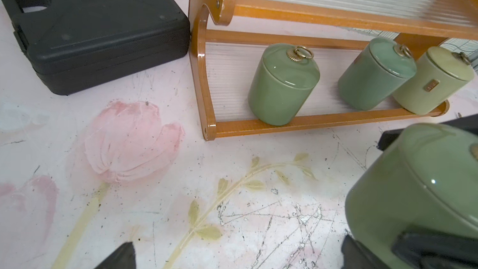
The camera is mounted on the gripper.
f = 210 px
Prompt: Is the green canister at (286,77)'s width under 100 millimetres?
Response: Yes.

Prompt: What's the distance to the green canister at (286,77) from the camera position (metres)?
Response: 0.242 metres.

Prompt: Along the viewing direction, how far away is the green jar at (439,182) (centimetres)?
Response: 10.5 centimetres.

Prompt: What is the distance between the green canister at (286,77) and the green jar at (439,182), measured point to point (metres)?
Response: 0.166 metres.

